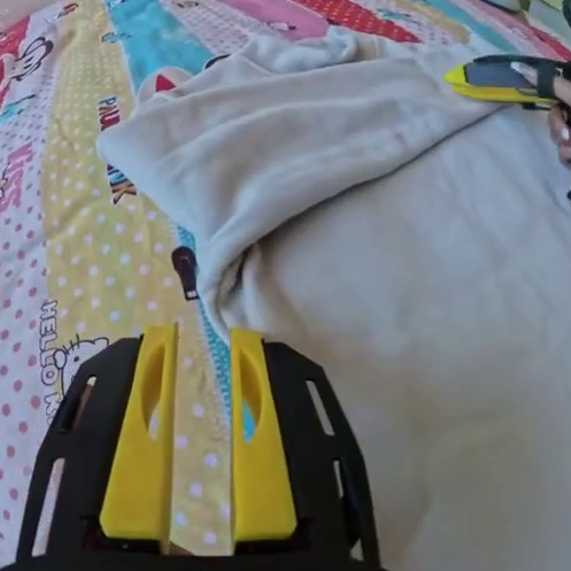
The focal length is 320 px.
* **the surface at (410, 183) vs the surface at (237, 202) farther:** The surface at (410, 183)
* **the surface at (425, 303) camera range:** 207 millimetres
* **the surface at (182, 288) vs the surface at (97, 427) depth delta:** 136 millimetres
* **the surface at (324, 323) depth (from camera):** 193 millimetres
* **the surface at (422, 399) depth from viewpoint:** 178 millimetres
